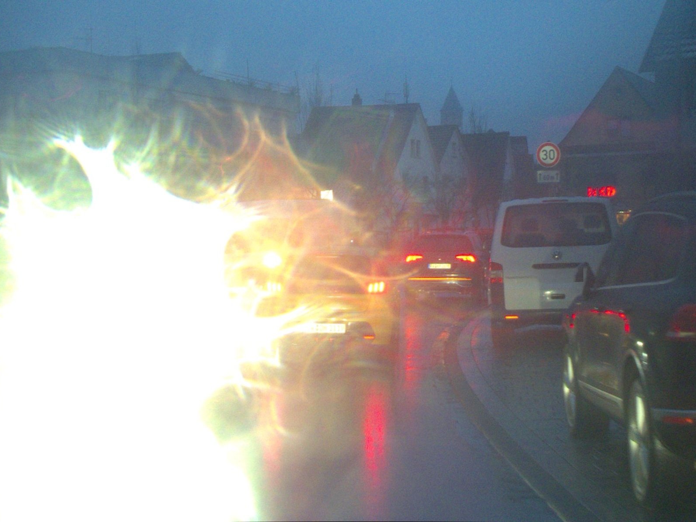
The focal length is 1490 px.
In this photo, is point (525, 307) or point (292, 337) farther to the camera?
point (525, 307)

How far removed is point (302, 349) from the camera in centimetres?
1760

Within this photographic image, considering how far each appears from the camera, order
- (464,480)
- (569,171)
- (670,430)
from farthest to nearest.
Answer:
(569,171) → (464,480) → (670,430)

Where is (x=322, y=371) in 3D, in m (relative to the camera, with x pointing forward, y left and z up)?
(17.44, 0.29, -1.29)

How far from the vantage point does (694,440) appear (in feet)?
24.0

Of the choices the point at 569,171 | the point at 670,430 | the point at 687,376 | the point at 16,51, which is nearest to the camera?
the point at 687,376

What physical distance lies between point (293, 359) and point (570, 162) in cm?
1907

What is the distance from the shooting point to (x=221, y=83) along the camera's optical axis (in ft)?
260

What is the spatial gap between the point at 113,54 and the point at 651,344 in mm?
65136

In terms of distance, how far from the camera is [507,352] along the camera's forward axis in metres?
19.3

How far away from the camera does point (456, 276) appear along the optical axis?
111 ft

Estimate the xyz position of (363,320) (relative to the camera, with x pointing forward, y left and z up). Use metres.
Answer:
(17.53, -0.18, -0.69)

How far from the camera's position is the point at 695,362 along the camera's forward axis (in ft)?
24.3

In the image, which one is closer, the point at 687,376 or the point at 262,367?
the point at 687,376

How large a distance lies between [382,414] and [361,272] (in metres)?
1.67

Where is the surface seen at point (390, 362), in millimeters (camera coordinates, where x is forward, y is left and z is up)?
(17541, -503, -1180)

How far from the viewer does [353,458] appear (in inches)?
689

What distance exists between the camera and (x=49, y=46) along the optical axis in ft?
223

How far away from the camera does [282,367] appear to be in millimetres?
17590

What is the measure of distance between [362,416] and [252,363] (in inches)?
57.4

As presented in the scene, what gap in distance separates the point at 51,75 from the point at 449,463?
60.9 metres

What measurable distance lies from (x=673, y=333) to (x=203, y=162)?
7131 centimetres

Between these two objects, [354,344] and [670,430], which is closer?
[670,430]
